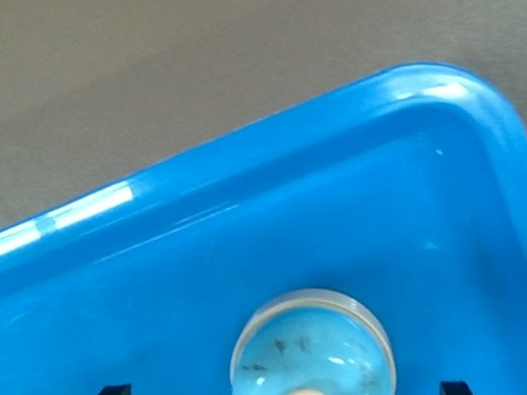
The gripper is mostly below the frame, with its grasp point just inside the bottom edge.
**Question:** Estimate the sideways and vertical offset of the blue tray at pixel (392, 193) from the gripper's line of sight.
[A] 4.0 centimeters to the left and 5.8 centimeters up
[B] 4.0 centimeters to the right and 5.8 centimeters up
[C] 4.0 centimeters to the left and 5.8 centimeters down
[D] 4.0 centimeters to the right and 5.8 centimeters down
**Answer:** B

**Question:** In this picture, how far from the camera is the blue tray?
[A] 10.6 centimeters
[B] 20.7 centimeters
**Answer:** B

